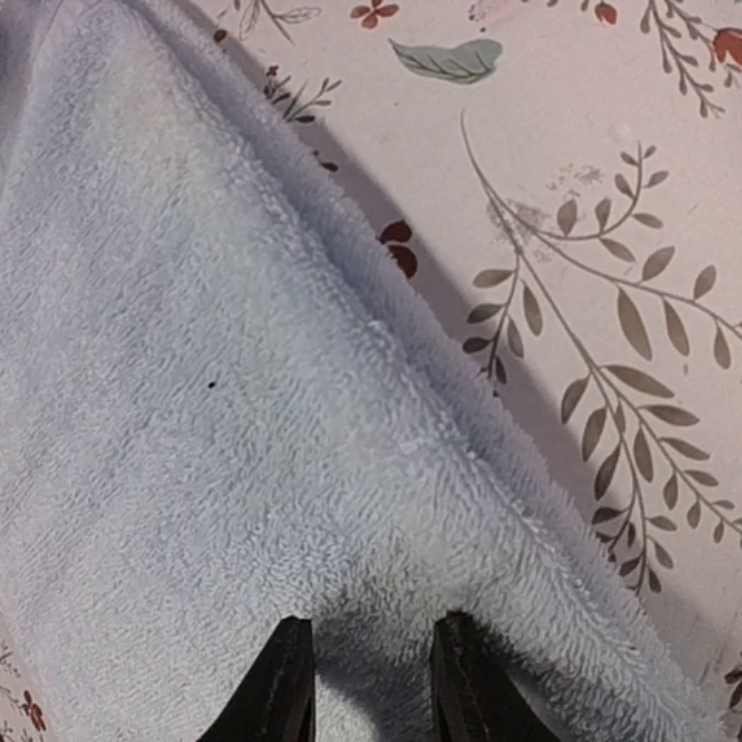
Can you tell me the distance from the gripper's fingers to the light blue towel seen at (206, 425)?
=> Roughly 6.0 centimetres.
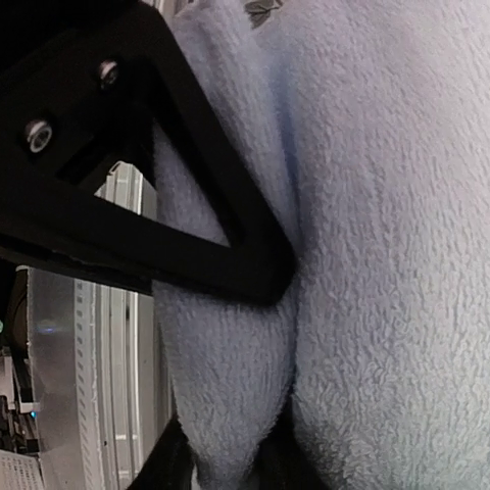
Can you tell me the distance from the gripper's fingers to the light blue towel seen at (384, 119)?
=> Roughly 9.0 centimetres.
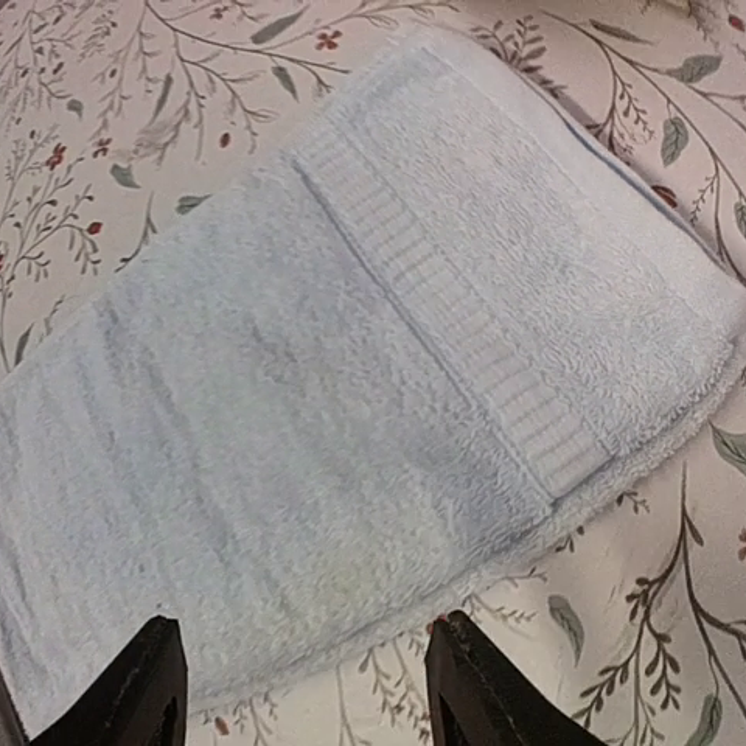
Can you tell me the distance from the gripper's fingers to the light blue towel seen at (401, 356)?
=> Roughly 10.4 centimetres.
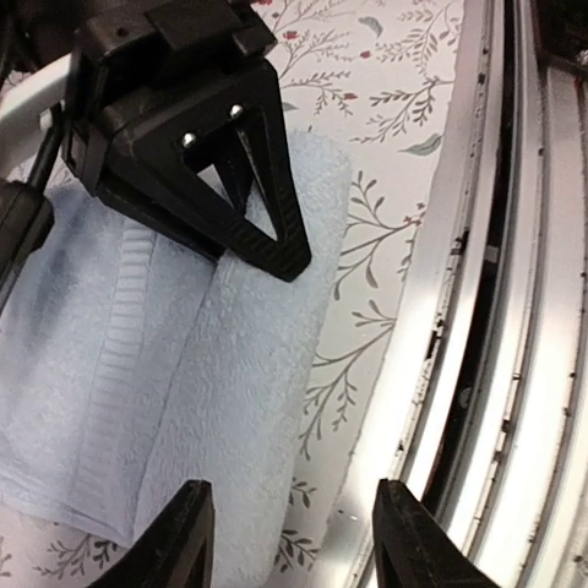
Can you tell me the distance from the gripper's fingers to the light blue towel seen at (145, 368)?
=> Roughly 10.0 centimetres.
